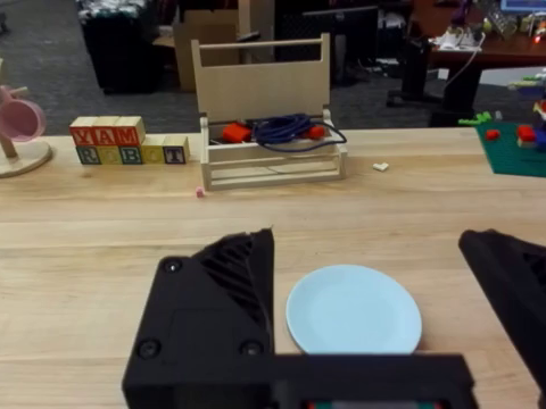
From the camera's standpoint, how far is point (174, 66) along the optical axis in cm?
349.6

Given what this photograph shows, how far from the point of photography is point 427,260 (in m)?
0.42

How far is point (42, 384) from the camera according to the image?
1.044 ft

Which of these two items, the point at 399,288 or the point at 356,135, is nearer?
the point at 399,288

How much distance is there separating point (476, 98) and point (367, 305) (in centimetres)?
287.1

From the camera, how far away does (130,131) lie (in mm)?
554

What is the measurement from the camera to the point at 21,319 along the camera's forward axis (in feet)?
1.21

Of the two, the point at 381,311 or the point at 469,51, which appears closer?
the point at 381,311

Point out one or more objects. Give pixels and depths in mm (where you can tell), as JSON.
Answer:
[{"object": "cardboard box", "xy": [212, 34], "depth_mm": 2876}, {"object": "reddish-brown wooden desk", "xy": [505, 46], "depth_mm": 1367}, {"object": "grey carpeted floor", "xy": [84, 68]}]

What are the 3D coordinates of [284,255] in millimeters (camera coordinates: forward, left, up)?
(430, -13, -53)

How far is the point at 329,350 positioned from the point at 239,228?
182 mm

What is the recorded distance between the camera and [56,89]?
3.31 metres

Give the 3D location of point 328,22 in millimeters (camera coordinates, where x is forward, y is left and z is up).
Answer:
(2928, -389, 1284)

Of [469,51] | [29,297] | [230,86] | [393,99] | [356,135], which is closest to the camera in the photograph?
[29,297]

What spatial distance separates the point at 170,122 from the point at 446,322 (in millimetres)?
2644

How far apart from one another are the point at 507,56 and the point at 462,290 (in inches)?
47.31

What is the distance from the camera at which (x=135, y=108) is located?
2.96m

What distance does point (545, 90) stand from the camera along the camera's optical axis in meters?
0.57
